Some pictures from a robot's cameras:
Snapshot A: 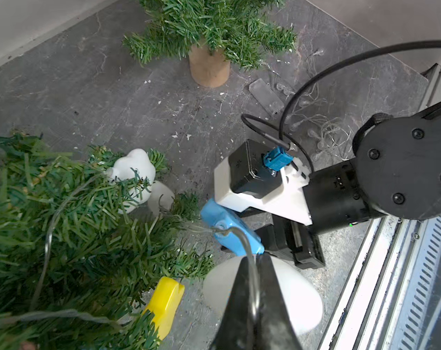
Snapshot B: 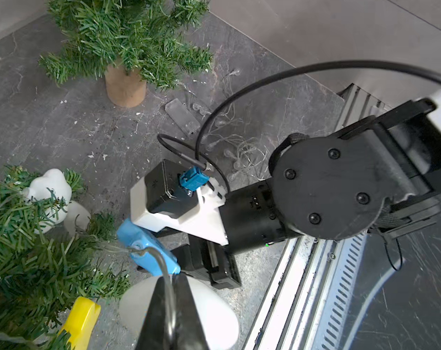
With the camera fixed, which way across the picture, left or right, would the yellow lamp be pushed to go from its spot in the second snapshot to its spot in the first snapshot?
right

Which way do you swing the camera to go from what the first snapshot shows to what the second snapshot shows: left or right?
right

